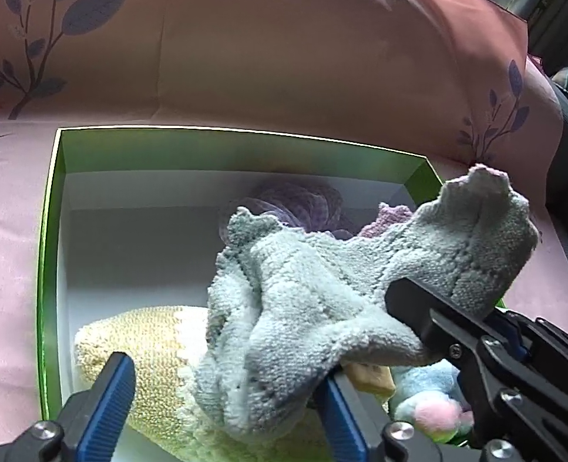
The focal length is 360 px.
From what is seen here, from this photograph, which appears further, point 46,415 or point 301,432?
point 301,432

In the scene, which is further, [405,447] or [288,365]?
[288,365]

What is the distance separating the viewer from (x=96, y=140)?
0.171 m

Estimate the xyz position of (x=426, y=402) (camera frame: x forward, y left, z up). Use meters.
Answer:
(0.163, -0.078, -0.086)

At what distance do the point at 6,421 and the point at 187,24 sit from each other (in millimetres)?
346

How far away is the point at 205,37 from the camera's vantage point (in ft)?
1.014

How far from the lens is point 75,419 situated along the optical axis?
69mm

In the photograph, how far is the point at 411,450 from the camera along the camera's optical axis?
6.8cm

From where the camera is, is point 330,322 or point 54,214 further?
point 54,214

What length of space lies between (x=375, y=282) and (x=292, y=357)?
56 millimetres

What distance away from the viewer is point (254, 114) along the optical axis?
0.367 m

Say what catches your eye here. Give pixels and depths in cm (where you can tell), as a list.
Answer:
- green box (47,296)
- grey towel (321,308): 11.8 cm

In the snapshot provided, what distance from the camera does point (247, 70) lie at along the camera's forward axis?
13.49 inches

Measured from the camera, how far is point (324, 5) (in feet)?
1.073

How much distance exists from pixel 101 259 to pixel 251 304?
118 mm

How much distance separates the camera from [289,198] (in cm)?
22.9

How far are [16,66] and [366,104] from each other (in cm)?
38.5

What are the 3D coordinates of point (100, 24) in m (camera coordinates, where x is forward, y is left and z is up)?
(0.265, 0.159, 0.199)
